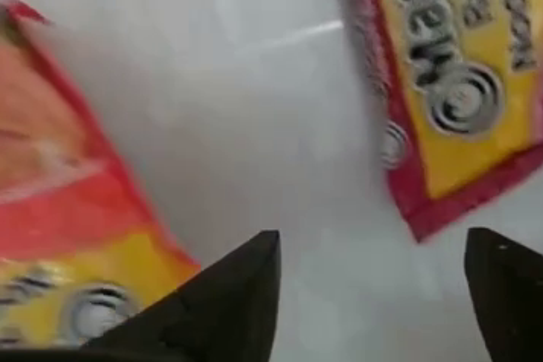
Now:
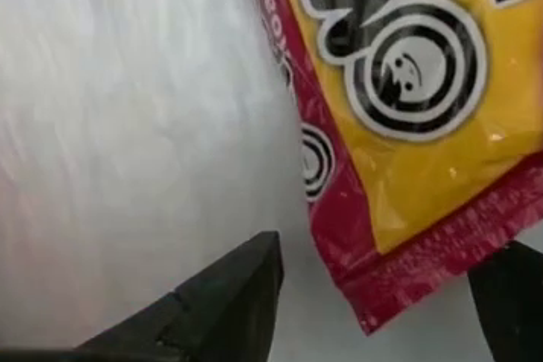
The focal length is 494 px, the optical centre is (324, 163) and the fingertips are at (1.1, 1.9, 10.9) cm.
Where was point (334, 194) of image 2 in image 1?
[407, 164]
